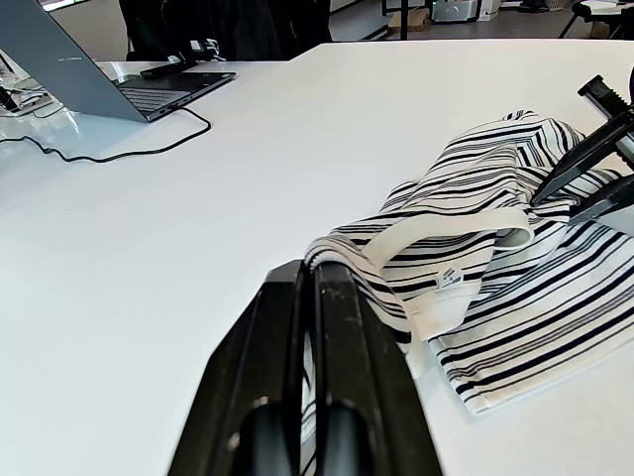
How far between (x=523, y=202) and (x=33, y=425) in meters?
0.380

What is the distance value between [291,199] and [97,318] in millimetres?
212

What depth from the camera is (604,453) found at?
145 millimetres

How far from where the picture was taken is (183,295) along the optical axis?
25.9cm

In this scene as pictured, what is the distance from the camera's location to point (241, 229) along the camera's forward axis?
0.312m

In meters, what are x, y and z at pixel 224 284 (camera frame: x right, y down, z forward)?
(-0.083, 0.026, 0.261)

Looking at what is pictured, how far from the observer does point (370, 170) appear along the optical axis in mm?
358

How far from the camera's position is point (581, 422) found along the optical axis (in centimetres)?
15.6

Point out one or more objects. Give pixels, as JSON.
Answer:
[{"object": "laptop", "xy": [89, 59]}]

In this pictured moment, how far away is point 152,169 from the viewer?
43.6 centimetres

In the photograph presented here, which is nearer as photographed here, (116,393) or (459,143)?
(116,393)

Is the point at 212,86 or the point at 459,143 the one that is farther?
the point at 212,86

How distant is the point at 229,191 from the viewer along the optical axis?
0.366 meters

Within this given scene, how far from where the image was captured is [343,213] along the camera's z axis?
307 millimetres

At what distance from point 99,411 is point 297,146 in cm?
36.4

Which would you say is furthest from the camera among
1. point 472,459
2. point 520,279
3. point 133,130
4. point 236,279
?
point 133,130

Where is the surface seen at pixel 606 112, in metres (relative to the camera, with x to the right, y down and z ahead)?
(0.212, -0.105, 0.218)

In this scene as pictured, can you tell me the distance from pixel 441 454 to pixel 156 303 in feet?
0.767
